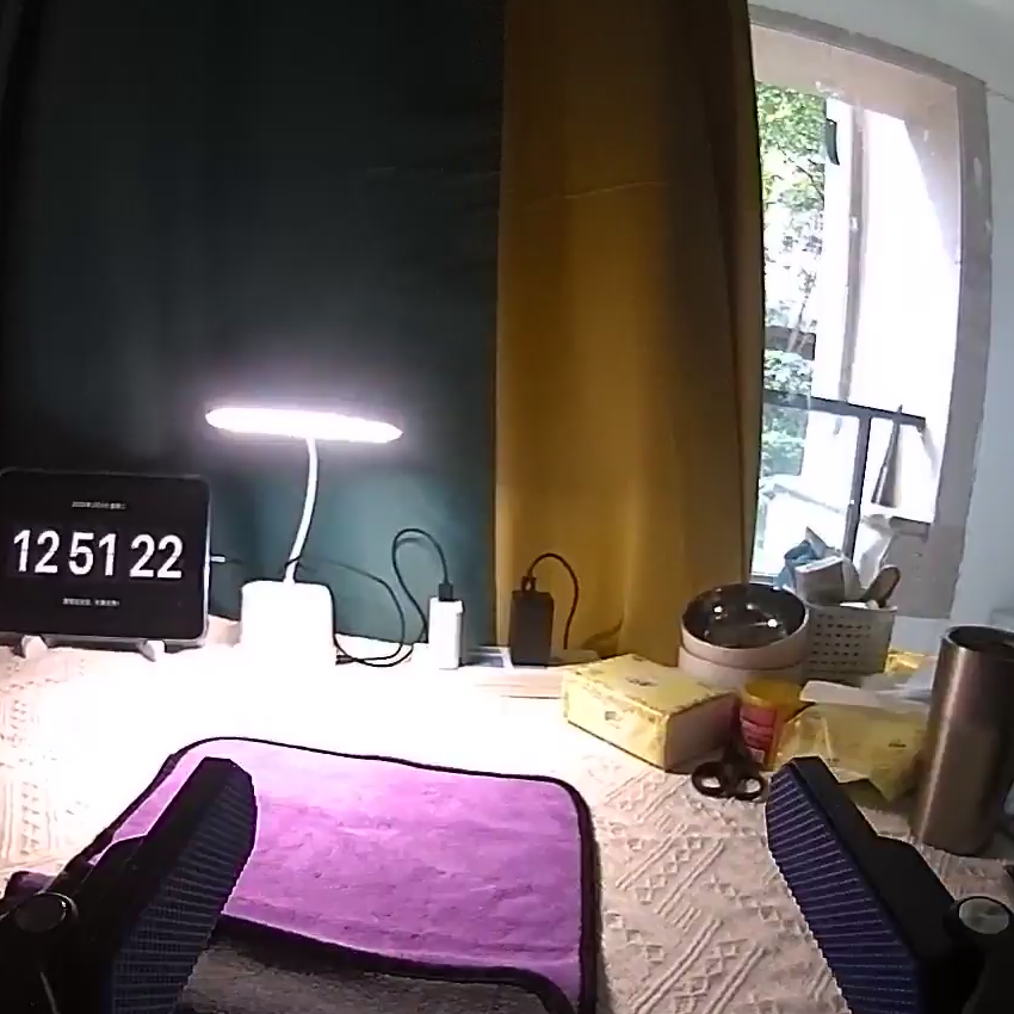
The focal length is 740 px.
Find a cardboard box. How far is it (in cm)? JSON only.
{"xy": [655, 713], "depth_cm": 56.2}
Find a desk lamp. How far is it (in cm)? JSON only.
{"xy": [284, 616], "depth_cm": 69.9}
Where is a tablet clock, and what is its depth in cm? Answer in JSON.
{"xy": [105, 557], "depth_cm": 67.7}
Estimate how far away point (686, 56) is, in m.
0.580
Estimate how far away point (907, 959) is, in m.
0.067
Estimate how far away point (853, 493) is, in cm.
242.8
